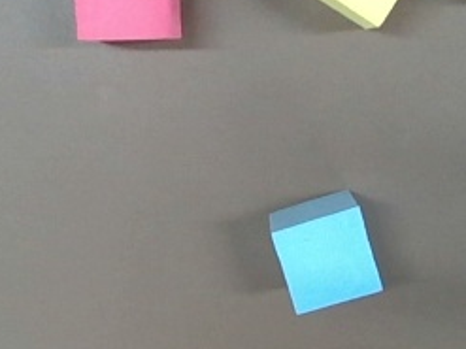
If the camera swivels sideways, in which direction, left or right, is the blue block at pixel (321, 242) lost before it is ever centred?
Left.

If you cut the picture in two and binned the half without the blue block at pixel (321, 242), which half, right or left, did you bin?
Left.

